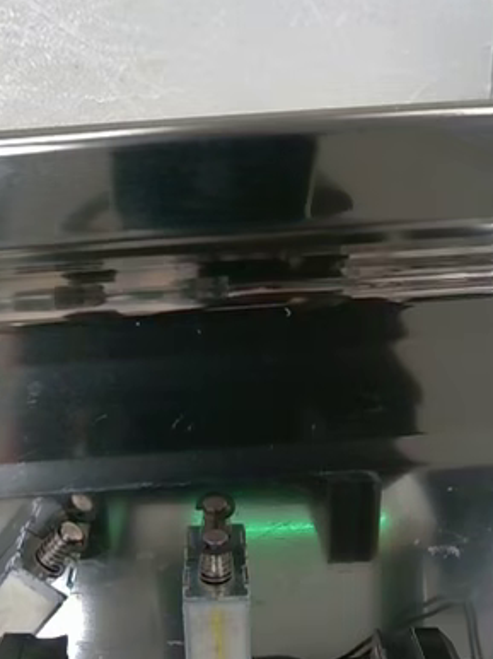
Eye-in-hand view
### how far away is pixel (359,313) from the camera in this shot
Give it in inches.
Around 4.1 in.

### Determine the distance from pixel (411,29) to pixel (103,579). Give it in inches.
I get 4.0 in.

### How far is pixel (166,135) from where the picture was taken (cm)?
Looks like 6.6 cm.

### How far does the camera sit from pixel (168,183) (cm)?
Looks like 6.8 cm.

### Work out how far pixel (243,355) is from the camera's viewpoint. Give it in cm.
I'd estimate 10.6 cm.

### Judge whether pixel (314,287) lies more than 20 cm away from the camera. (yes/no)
No.

